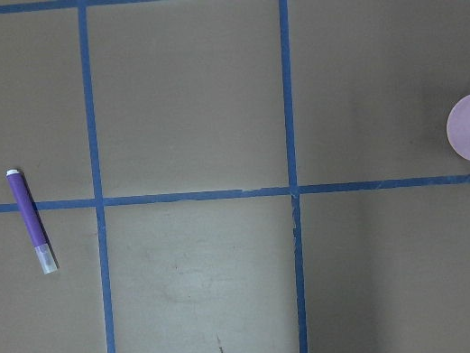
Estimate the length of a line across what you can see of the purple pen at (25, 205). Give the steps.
True span ≈ 13.3 cm
Edge pixels: (11, 170), (51, 272)
Apparent span = √((51 − 11)² + (272 − 170)²) = 110 px
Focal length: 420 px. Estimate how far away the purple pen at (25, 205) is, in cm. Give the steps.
Depth = focal length × true span / apparent span = 420 × 13.3 / 110 = 50.8 cm
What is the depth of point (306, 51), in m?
0.499
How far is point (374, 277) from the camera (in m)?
0.516
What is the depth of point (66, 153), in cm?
51.4
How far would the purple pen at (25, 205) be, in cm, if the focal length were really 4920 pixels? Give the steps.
Depth = focal length × true span / apparent span = 4920 × 13.3 / 110 = 594.9 cm
